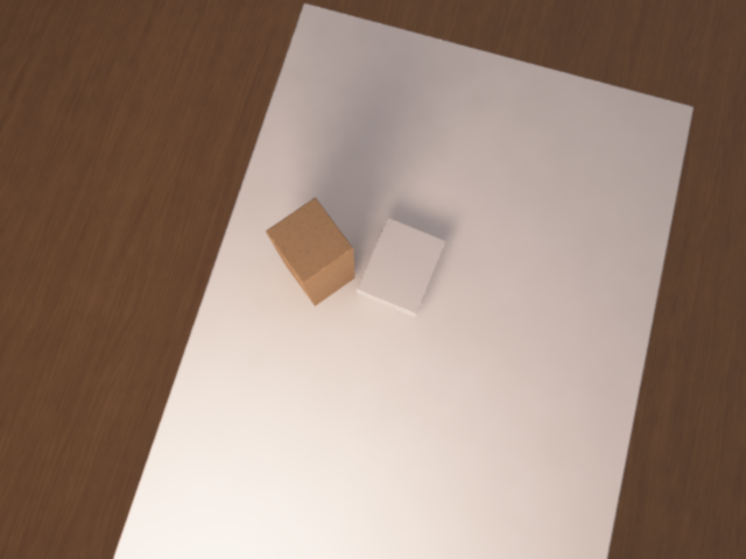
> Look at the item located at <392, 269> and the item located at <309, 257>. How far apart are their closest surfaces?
approximately 0.8 centimeters
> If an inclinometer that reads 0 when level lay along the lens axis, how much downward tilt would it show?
approximately 79 degrees
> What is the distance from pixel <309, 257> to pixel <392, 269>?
approximately 15.0 centimeters
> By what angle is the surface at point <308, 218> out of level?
approximately 0 degrees
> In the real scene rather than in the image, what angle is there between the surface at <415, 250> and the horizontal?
approximately 0 degrees
